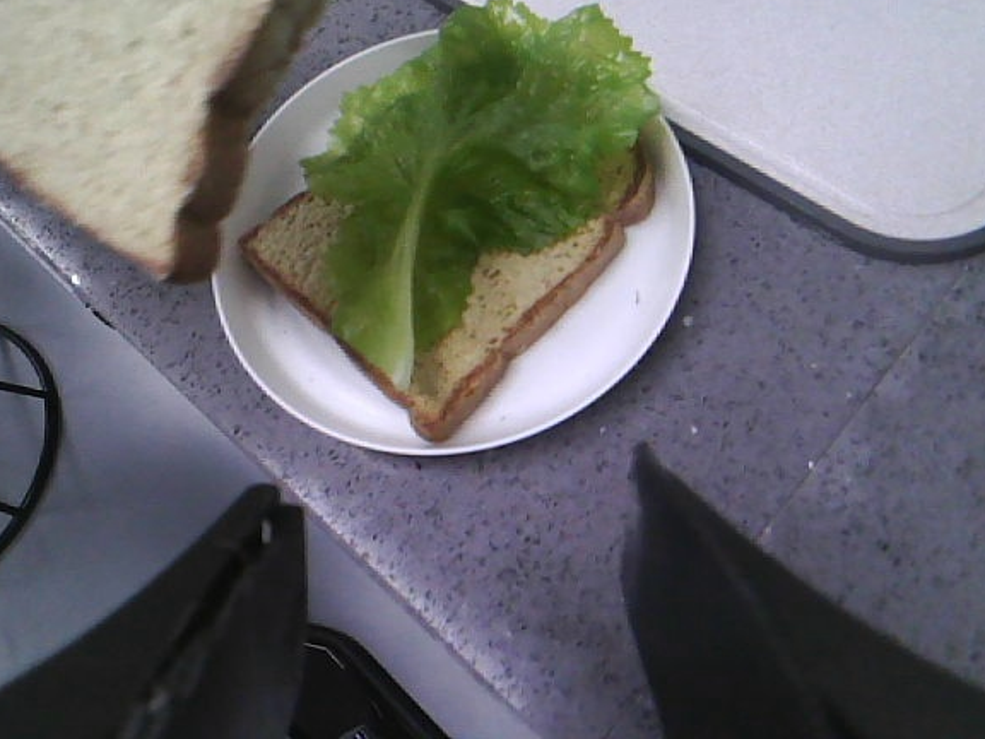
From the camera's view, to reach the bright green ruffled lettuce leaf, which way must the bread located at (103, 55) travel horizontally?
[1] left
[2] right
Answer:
[2] right
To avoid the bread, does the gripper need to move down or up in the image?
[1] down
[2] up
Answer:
[1] down
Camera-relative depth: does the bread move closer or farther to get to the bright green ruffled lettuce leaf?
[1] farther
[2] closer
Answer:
[1] farther
